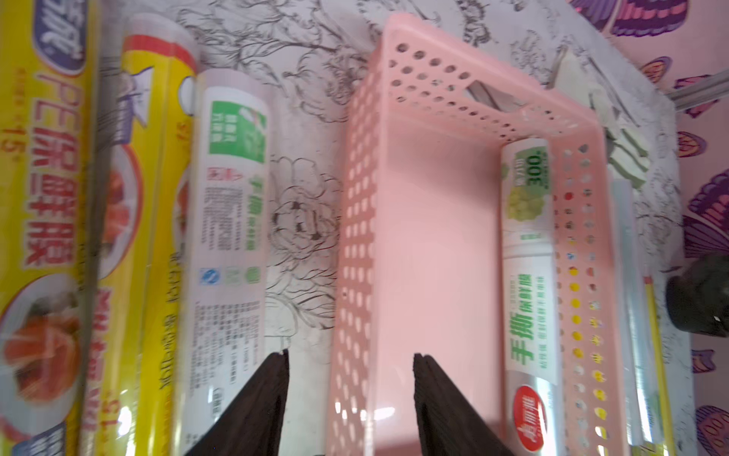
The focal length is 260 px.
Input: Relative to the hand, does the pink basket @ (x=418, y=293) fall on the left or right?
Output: Right.
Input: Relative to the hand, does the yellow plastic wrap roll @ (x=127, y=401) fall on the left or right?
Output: Left.
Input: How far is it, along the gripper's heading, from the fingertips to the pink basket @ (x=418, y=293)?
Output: 12.7 centimeters.
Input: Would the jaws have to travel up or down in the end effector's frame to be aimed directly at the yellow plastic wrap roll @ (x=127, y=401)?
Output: Down.
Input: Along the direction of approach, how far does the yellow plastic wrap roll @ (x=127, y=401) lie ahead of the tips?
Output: 1.4 centimeters.
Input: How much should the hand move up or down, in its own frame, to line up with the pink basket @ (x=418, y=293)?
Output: Down: 7.8 centimeters.
